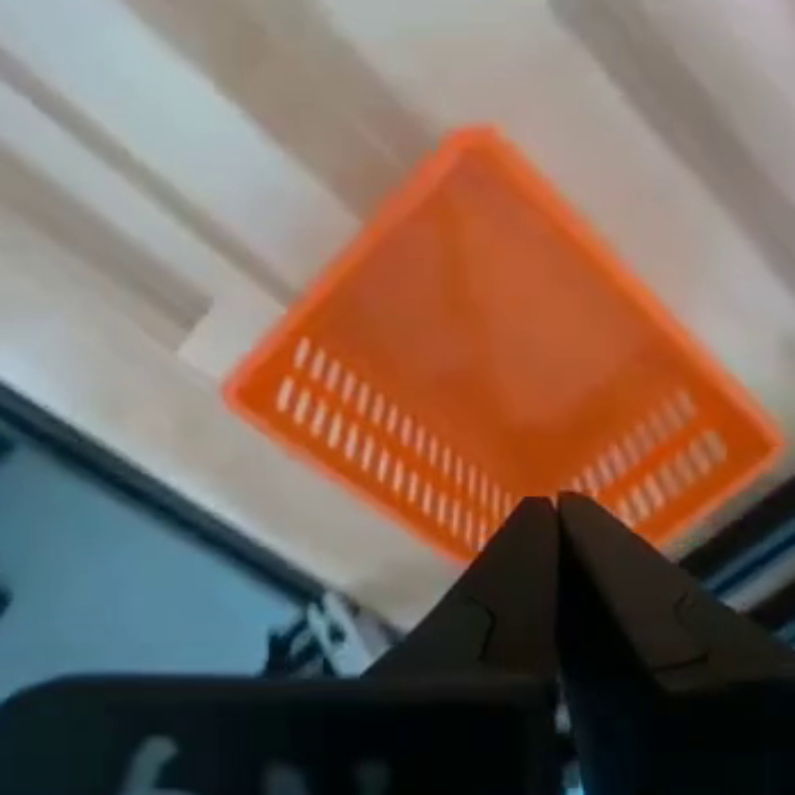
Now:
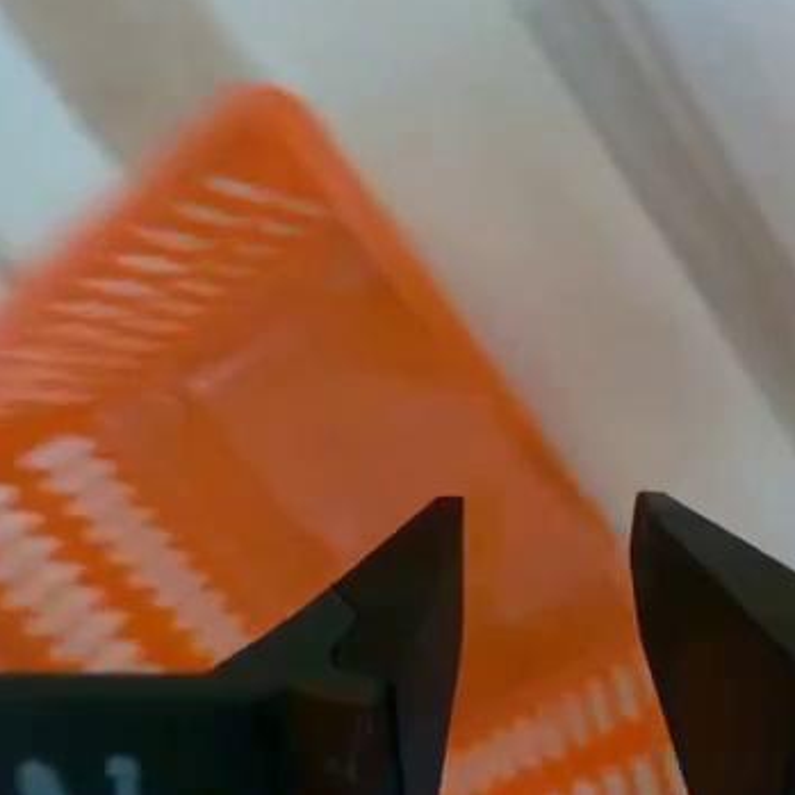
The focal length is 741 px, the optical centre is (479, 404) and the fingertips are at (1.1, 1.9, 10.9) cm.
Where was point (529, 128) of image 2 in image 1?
[560, 78]
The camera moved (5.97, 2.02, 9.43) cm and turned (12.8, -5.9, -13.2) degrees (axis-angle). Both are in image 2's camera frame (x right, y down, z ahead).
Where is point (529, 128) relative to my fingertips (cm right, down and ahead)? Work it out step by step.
In image 1: (560, 78)
Lens distortion: small
Corrected for the turn = (560, 78) rotated by (-12.8, 5.9, 13.2) degrees = (681, 289)
Shift in y = 289 - 128 = 161 px
Pixels from centre = 289 - 404 = -115 px
Depth = (focal length · move down - pixels from centre · move ahead) / shift = (741 · 2.02 - (-115) · 9.43) / 161 = (1496.82 - (-1084.45)) / 161 = 2581.27 / 161 = 16.0 cm
Right of the camera = (x - centre x) · depth / focal length = (529 - 479) · 16.0 / 741 = 1.1 cm
Down from the camera = (y - centre y) · depth / focal length = (128 - 404) · 16.0 / 741 = -6.0 cm
From the fingertips = (right, down, depth) - fingertips = (1.1, -6.0, 16.0) - (1.1, 1.9, 10.9) = (0.0, -7.9, 5.1) cm
Between the fingers? no
